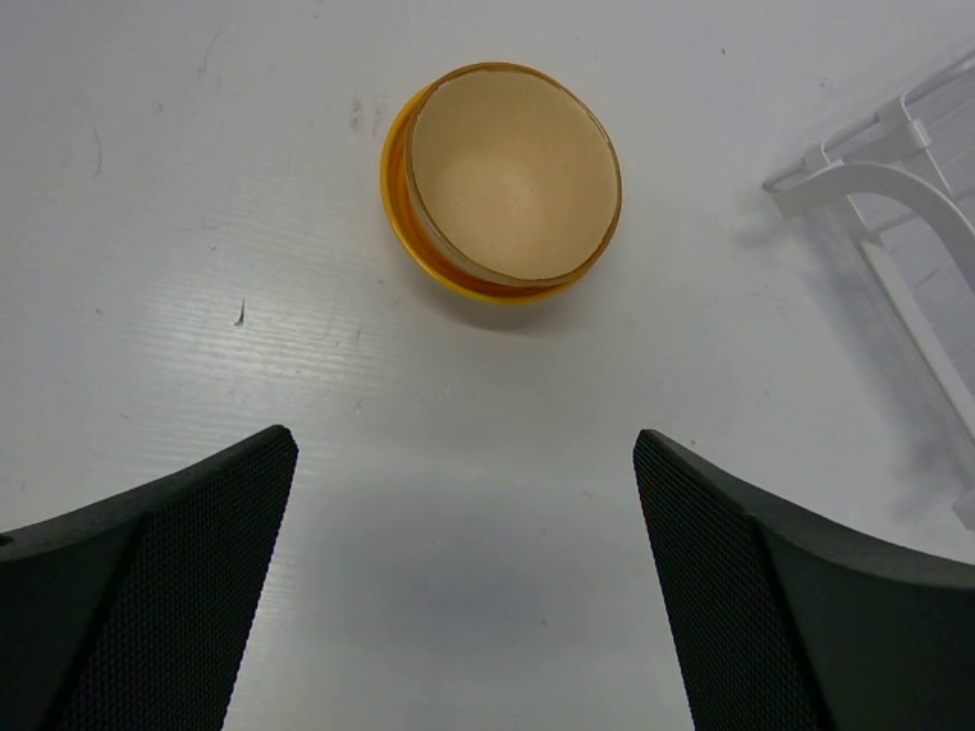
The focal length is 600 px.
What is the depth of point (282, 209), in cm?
33.1
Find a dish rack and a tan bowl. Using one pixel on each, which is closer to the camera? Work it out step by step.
Dish rack: pixel (891, 175), depth ≈ 26.5 cm
Tan bowl: pixel (503, 186), depth ≈ 34.0 cm
Comparison: 26.5 < 34.0
Answer: dish rack
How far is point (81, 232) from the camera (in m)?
0.31
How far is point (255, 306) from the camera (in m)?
0.32
